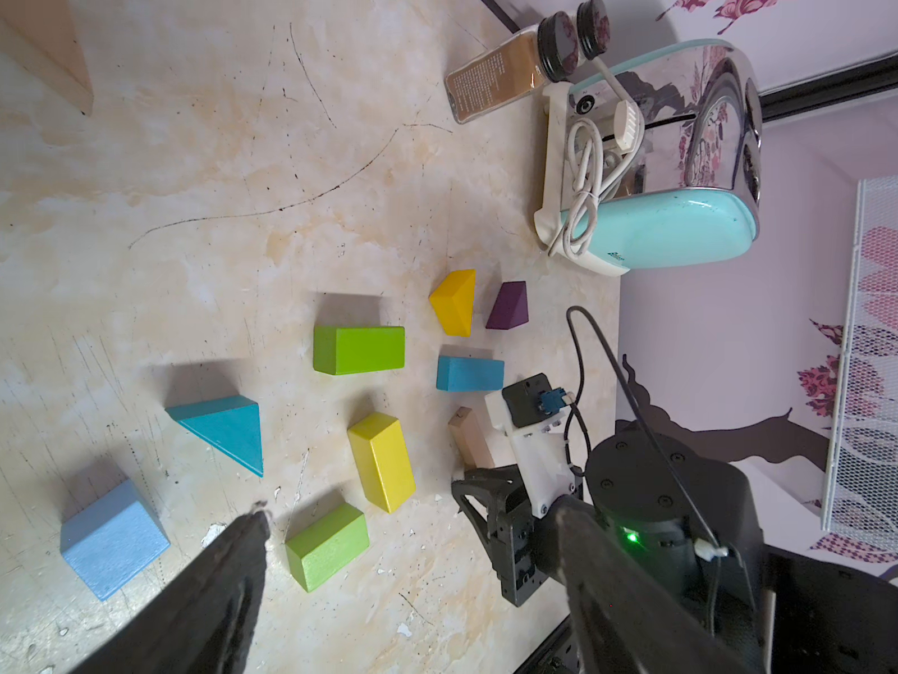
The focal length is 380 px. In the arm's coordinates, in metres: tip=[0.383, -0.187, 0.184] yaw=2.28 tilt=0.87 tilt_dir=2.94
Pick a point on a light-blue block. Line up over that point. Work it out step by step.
Light-blue block: at (112, 537)
Going straight down, the gripper lands at: (223, 432)
Offset right in the picture ≈ -0.046 m
Offset up in the picture ≈ -0.035 m
Picture right, in the arm's axes = (cos(yaw), sin(yaw)) = (cos(2.28), sin(2.28)) = (-0.651, 0.759)
Picture up, in the arm's axes = (-sin(yaw), cos(yaw)) = (-0.759, -0.651)
Move = offset right × picture right + offset up × picture up = -0.046 × (-0.651, 0.759) + (-0.035) × (-0.759, -0.651) = (0.057, -0.012) m
Target = tip + move = (0.383, -0.187) + (0.057, -0.012) = (0.440, -0.199) m
Distance to move = √(0.057² + (-0.012)²) = 0.058 m
Already lined up (within 0.02 m)? 0.058 ≥ 0.02, so no
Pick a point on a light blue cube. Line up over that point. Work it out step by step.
Light blue cube: at (460, 373)
Going straight down, the gripper lands at: (223, 432)
Offset right in the picture ≈ 0.212 m
Offset up in the picture ≈ 0.013 m
Picture right, in the arm's axes = (cos(yaw), sin(yaw)) = (cos(2.28), sin(2.28)) = (-0.651, 0.759)
Picture up, in the arm's axes = (-sin(yaw), cos(yaw)) = (-0.759, -0.651)
Move = offset right × picture right + offset up × picture up = 0.212 × (-0.651, 0.759) + 0.013 × (-0.759, -0.651) = (-0.148, 0.152) m
Target = tip + move = (0.383, -0.187) + (-0.148, 0.152) = (0.235, -0.035) m
Distance to move = √((-0.148)² + 0.152²) = 0.212 m
Already lined up (within 0.02 m)? 0.212 ≥ 0.02, so no
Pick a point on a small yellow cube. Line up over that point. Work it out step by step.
Small yellow cube: at (378, 443)
Going straight down, the gripper lands at: (223, 432)
Offset right in the picture ≈ 0.103 m
Offset up in the picture ≈ -0.025 m
Picture right, in the arm's axes = (cos(yaw), sin(yaw)) = (cos(2.28), sin(2.28)) = (-0.651, 0.759)
Picture up, in the arm's axes = (-sin(yaw), cos(yaw)) = (-0.759, -0.651)
Move = offset right × picture right + offset up × picture up = 0.103 × (-0.651, 0.759) + (-0.025) × (-0.759, -0.651) = (-0.048, 0.094) m
Target = tip + move = (0.383, -0.187) + (-0.048, 0.094) = (0.335, -0.093) m
Distance to move = √((-0.048)² + 0.094²) = 0.106 m
Already lined up (within 0.02 m)? 0.106 ≥ 0.02, so no
